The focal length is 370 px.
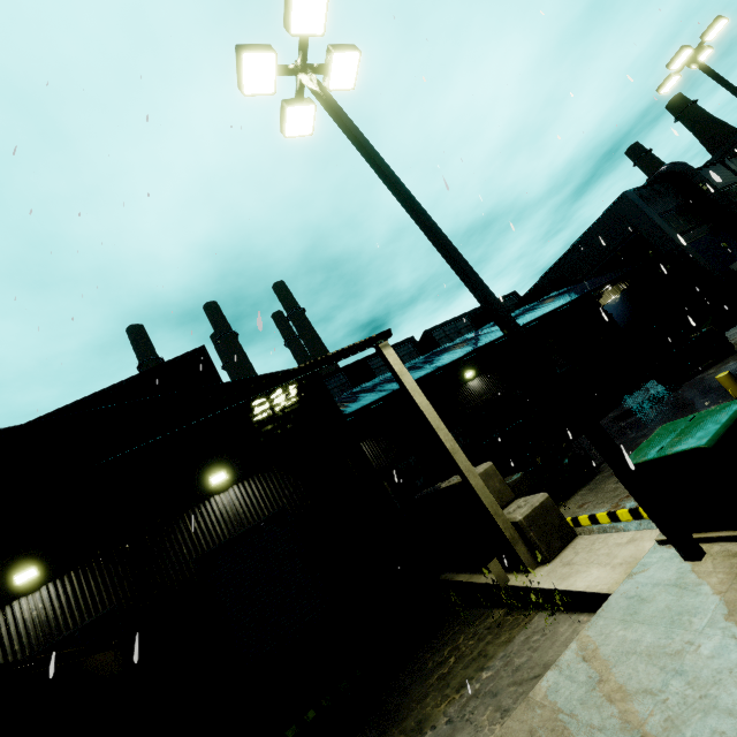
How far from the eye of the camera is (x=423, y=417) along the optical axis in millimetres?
8086

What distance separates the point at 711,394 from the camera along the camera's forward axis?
10367 mm

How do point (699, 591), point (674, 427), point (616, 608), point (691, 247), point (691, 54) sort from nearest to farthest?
point (699, 591) → point (616, 608) → point (674, 427) → point (691, 54) → point (691, 247)

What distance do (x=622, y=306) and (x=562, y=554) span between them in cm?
2647

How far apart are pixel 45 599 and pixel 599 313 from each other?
791 inches

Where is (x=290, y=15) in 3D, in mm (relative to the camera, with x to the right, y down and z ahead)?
(-1285, -5837, 6094)

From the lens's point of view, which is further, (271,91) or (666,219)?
(666,219)

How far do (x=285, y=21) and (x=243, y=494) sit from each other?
38.4 ft

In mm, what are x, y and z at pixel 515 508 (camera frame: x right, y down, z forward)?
(3049, 2905, 7652)

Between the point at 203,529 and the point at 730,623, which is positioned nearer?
the point at 730,623

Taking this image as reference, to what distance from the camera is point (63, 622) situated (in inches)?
372

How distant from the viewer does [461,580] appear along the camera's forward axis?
28.9ft

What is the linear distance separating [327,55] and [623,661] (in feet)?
32.9

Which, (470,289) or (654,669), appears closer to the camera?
(654,669)

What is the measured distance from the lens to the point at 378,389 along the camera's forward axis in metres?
16.9

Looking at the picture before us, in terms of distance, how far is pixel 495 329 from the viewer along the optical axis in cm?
2102

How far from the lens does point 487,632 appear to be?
7.01 m

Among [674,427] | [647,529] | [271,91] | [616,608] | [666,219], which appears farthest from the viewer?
[666,219]

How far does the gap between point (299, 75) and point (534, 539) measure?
9853 millimetres

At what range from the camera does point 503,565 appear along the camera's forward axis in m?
8.11

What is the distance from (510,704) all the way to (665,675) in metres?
2.47

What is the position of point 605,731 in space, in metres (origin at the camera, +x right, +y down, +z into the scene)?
(1.92, 2.95, 2.99)

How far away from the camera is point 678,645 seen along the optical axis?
3328 millimetres
